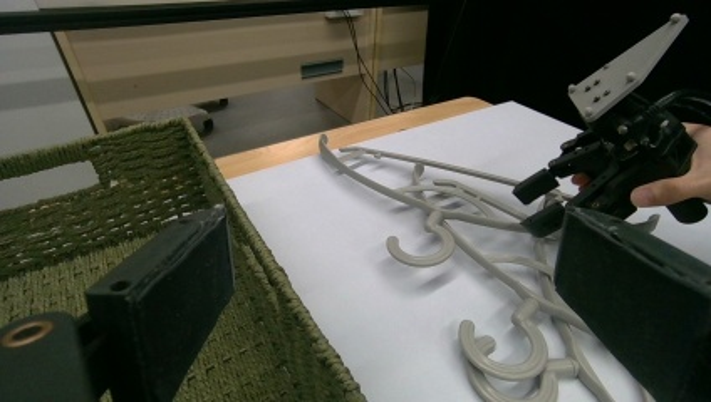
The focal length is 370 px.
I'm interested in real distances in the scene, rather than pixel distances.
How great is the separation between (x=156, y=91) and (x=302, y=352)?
137.4 cm

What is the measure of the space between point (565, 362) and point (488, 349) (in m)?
0.056

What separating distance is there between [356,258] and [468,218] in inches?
5.13

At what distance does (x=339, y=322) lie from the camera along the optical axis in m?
0.307

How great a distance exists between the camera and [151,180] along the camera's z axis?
1.165ft

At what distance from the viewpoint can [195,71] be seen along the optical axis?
1328mm

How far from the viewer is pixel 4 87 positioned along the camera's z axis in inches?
40.71

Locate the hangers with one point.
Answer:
(448, 242)

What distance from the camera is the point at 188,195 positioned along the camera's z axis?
0.381 meters

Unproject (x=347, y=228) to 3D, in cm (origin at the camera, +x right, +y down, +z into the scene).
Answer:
(-0.9, 3.1, 40.2)

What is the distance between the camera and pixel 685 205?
0.308 meters

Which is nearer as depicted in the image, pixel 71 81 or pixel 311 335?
pixel 311 335

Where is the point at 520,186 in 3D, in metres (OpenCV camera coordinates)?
(0.167, -0.014, 0.369)

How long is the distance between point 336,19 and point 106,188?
1415mm

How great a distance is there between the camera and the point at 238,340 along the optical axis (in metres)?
0.285

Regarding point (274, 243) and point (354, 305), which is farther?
point (274, 243)

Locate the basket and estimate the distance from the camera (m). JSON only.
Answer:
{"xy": [126, 168], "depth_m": 0.338}

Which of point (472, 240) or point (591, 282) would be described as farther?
point (472, 240)

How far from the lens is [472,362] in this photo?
10.34 inches
